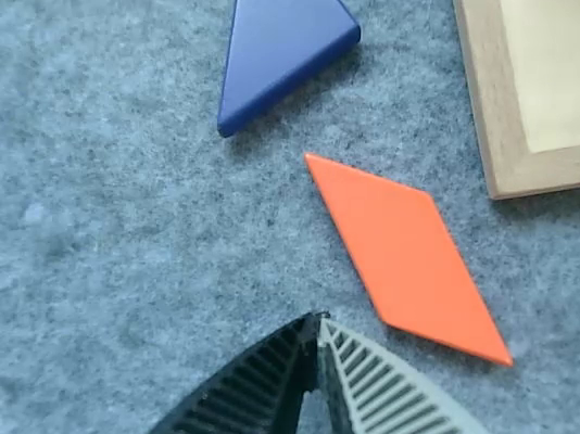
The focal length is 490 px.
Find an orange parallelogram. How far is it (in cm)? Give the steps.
Pixel: (399, 243)
Edges: (363, 281), (451, 238)
Apparent size = sqrt((451 - 363)^2 + (281 - 238)^2) = 98 px
True size ≈ 2.4 cm
Depth = focal length * true size / apparent size = 490 * 2.4 / 98 = 12.0 cm
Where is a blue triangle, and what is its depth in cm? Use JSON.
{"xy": [288, 34], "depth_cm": 12.7}
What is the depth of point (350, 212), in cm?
12.4
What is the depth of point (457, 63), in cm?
13.4
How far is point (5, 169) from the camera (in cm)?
13.7
